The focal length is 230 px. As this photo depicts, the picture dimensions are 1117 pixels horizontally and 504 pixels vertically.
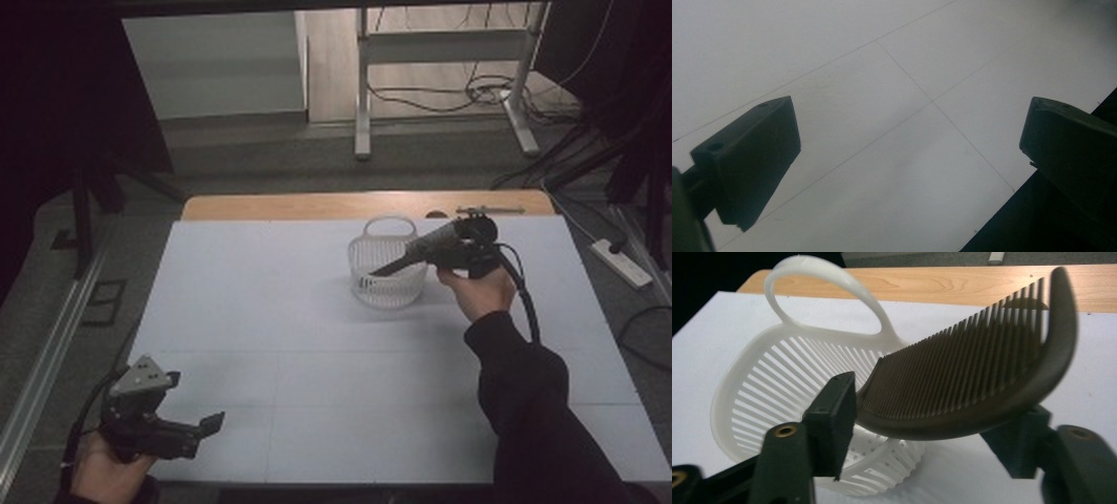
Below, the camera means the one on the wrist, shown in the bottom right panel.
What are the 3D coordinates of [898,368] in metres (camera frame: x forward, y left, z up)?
(0.098, -0.002, 0.004)

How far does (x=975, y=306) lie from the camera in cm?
25.4

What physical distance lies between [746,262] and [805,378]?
121.5 cm

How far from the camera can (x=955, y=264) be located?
4.194 ft

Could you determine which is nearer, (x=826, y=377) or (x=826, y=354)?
(x=826, y=354)

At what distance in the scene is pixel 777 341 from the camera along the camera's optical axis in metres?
0.179

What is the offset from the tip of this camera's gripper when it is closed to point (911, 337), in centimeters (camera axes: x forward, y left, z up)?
(14.2, -1.1, 5.1)

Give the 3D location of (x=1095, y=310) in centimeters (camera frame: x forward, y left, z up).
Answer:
(23.3, -20.7, 6.9)

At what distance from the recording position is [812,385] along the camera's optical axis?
22.2cm

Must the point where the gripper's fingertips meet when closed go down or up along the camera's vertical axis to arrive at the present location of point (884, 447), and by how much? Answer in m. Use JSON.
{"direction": "down", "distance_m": 0.025}

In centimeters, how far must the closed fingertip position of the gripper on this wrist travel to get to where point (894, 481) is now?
8.4

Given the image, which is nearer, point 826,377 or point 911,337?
point 826,377

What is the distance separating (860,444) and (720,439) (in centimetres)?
10.5

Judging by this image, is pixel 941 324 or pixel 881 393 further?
pixel 941 324

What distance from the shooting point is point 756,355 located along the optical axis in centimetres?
17.5

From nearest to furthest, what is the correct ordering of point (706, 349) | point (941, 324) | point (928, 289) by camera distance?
point (941, 324) < point (928, 289) < point (706, 349)

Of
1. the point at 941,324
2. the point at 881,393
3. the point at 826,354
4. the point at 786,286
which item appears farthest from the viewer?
the point at 786,286

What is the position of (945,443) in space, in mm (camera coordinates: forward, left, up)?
(186, -42, -54)

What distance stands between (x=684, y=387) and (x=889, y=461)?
1.161ft

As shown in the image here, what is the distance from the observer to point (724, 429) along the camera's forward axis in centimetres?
13.8

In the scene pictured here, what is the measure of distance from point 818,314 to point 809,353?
159 millimetres

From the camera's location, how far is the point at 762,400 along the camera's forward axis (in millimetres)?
182

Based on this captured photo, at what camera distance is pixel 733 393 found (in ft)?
0.527

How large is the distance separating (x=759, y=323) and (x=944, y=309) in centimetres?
28.4

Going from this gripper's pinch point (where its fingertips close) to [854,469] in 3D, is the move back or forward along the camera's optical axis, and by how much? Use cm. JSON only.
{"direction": "back", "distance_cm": 2.6}

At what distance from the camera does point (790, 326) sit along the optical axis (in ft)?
0.549

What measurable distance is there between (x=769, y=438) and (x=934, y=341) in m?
0.064
